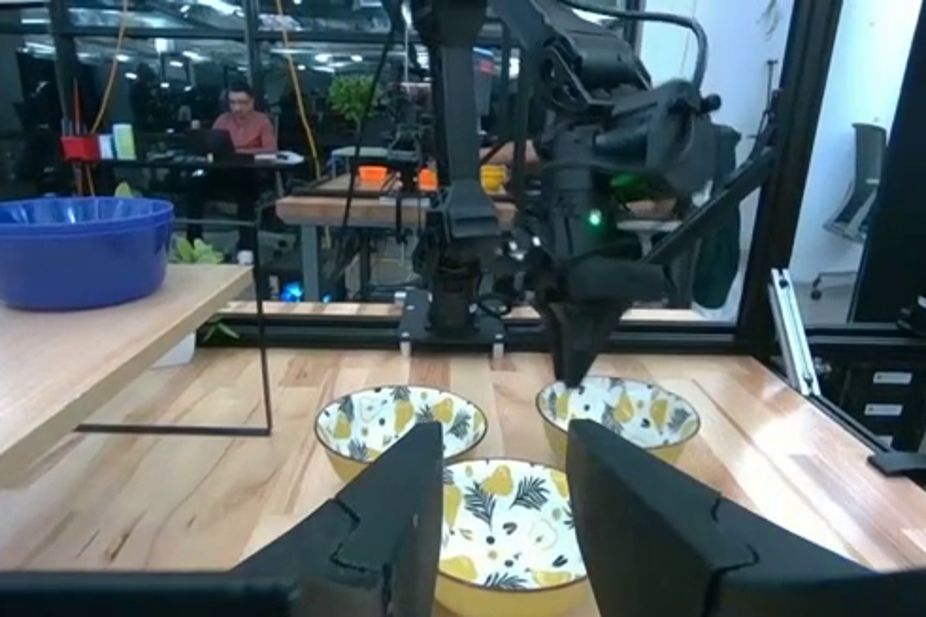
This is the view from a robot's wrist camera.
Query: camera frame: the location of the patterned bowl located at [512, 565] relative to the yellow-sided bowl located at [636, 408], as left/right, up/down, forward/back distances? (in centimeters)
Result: 11.8 centimetres to the left, 7.9 centimetres down, 14.5 centimetres back
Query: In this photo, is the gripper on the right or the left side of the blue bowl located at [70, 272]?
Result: Right
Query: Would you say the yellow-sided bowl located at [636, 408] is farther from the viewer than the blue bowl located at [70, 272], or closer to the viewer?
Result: Farther
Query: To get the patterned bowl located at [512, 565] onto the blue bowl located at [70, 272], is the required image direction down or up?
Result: Up
